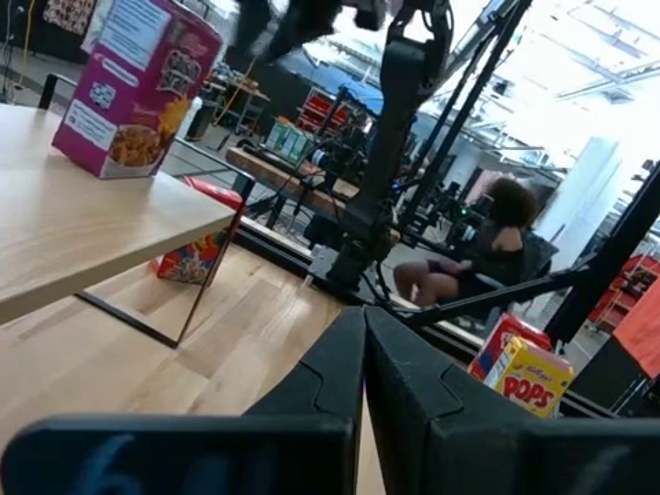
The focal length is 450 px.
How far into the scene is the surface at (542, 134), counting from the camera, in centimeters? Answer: 450.4 centimeters
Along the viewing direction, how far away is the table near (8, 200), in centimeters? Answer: 21.8 centimeters
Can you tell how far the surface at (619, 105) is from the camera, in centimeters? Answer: 420.3 centimeters
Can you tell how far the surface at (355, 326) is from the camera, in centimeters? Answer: 9.2 centimeters
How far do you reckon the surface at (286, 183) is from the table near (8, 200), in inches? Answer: 63.7 inches
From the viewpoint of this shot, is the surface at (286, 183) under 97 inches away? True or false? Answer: true
